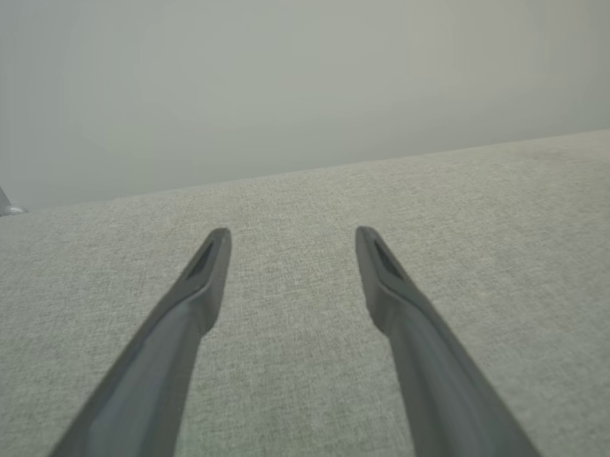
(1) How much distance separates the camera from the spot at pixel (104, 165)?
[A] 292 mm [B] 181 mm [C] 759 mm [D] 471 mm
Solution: D
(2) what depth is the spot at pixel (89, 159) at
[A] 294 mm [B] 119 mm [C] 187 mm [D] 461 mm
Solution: D
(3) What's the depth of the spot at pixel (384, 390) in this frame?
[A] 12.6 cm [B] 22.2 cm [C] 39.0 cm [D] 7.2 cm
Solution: A
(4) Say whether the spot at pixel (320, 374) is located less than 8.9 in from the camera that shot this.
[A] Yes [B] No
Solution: A
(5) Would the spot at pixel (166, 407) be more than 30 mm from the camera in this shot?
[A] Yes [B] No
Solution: A
